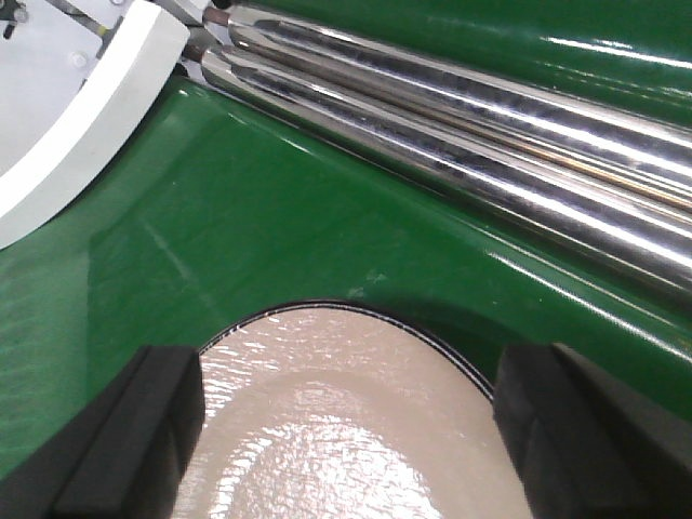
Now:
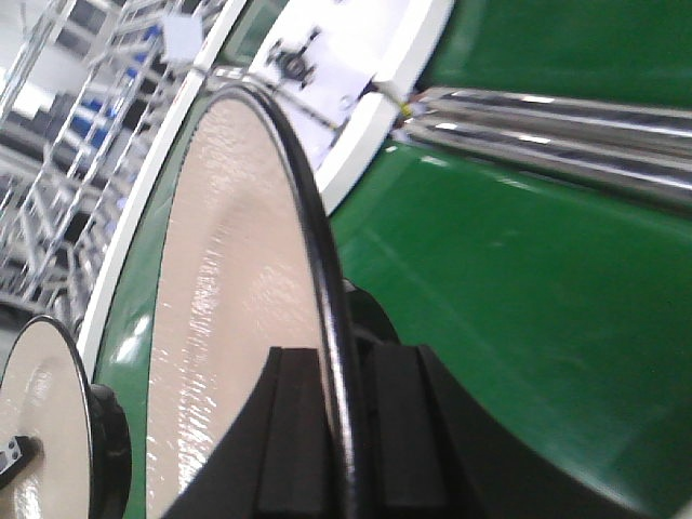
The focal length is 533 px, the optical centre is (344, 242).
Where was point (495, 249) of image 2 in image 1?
[299, 272]
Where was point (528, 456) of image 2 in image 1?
on the gripper
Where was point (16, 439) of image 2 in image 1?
out of view
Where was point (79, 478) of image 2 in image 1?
out of view
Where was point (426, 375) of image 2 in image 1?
on the gripper
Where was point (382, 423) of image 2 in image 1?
on the gripper
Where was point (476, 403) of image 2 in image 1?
on the gripper
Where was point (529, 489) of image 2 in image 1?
on the gripper
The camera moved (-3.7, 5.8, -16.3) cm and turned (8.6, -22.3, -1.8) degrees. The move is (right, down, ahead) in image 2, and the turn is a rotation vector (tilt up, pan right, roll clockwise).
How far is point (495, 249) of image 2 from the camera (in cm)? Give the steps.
In image 1: (299, 272)
Lens distortion: small
With the camera's turn undone = (299, 272) rotated by (-8.6, 22.3, 1.8) degrees = (511, 360)
Parallax in y = 360 - 249 = 111 px
Pixels from centre = 360 - 242 = 118 px
Depth = (focal length · move down - pixels from centre · move ahead) / parallax = (533 · 5.8 - 118 · (-16.3)) / 111 = (3091.4 - (-1923.4)) / 111 = 5014.8 / 111 = 45.2 cm
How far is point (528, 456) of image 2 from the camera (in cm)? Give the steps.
In image 1: it moves with the camera, so can't triangulate
Estimated depth ≈ 7.3 cm
